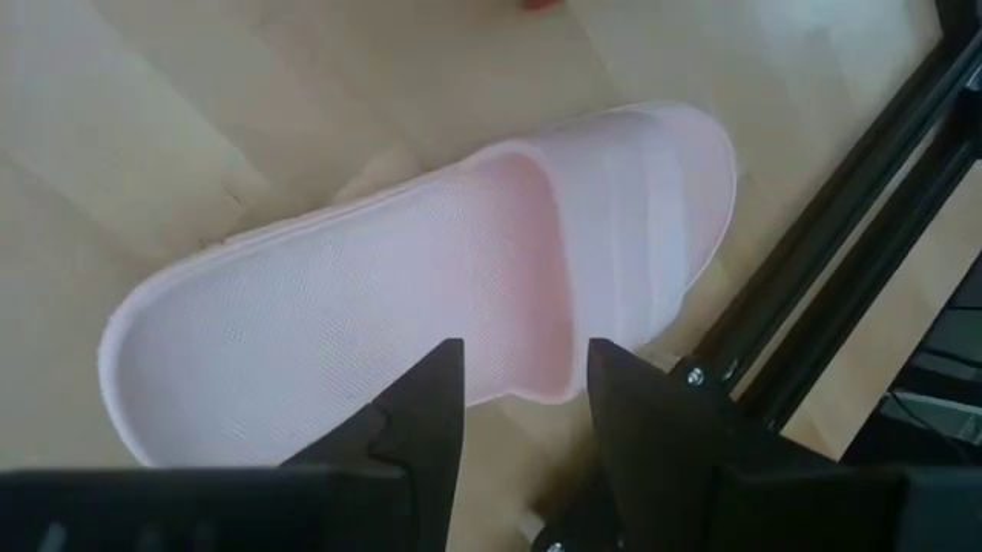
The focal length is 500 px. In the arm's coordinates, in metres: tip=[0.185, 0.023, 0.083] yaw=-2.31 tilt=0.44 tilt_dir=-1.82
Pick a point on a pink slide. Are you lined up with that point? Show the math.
Pink slide: pixel (537, 250)
Spot straight below the gripper: (431, 290)
Gap right in the image ≈ 0.037 m
Gap up in the image ≈ 0.016 m
Image right, in the arm's axes = (cos(yaw), sin(yaw)) = (cos(-2.31), sin(-2.31)) = (-0.674, -0.739)
Image up, in the arm's axes = (-sin(yaw), cos(yaw)) = (0.739, -0.674)
Move = gap right × image right + gap up × image up = 0.037 × (-0.674, -0.739) + 0.016 × (0.739, -0.674) = (-0.013, -0.038) m
Target = tip + move = (0.185, 0.023) + (-0.013, -0.038) = (0.172, -0.015) m
Distance to move = √((-0.013)² + (-0.038)²) = 0.040 m
Lined up (within 0.02 m)? 0.040 ≥ 0.02, so no
